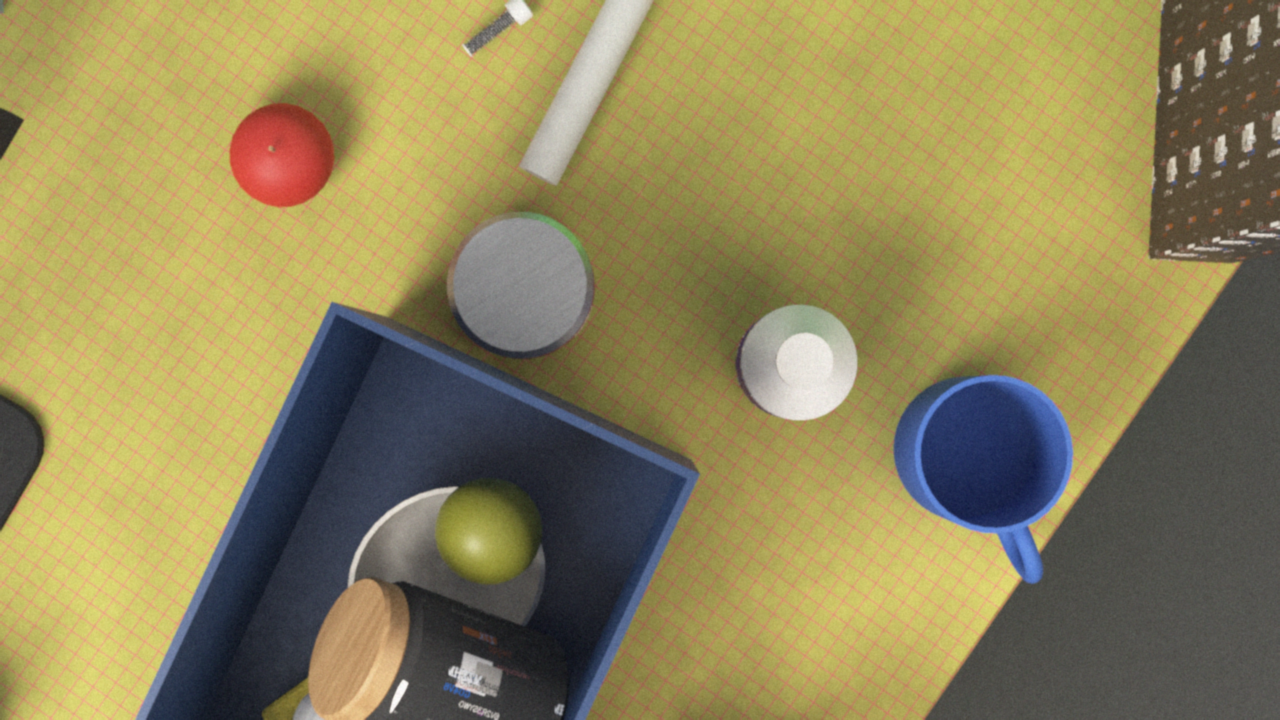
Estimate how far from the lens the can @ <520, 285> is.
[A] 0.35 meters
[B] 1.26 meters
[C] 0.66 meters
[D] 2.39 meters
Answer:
B
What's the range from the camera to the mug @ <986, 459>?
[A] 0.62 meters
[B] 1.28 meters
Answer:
B
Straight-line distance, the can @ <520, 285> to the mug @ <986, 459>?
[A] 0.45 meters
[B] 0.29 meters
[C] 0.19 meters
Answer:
B
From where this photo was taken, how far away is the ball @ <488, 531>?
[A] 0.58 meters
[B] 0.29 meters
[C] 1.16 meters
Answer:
C
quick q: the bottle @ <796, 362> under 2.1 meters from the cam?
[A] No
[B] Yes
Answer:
B
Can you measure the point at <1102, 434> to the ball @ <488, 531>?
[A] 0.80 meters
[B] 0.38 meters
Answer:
B
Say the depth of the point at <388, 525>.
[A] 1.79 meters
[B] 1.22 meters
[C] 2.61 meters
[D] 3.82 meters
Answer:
B
